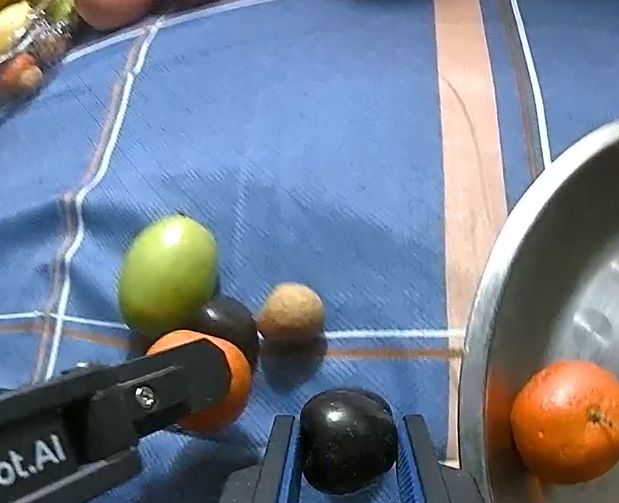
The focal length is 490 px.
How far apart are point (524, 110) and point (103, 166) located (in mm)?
231

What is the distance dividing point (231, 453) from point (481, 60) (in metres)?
0.216

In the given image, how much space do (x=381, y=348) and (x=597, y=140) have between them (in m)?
0.115

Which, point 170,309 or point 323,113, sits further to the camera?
point 323,113

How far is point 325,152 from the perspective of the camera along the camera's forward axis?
0.220 m

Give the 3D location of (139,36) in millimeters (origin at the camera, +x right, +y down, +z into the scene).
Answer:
(-128, -162, 323)

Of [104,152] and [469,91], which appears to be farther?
[104,152]

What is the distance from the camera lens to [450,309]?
17.6 centimetres

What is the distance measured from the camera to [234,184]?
22.9 cm

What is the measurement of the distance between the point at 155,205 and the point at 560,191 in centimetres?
18.7

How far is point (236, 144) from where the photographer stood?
0.785 ft

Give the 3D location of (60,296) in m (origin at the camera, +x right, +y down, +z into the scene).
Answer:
(-0.136, 0.021, 0.238)

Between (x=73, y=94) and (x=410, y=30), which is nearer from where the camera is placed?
(x=410, y=30)

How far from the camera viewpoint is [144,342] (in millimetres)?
211

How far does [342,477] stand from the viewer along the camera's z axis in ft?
0.350

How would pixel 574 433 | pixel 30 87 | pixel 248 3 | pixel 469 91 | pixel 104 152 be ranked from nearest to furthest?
pixel 574 433 → pixel 469 91 → pixel 104 152 → pixel 248 3 → pixel 30 87

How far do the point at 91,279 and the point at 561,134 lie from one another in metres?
0.238

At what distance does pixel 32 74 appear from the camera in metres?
0.331

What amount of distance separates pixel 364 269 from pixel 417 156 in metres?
0.056

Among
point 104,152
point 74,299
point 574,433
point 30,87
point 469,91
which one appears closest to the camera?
point 574,433

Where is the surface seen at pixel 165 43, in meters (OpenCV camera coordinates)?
(-0.101, -0.147, 0.307)

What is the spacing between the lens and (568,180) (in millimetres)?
153

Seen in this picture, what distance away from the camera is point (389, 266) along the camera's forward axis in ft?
0.623
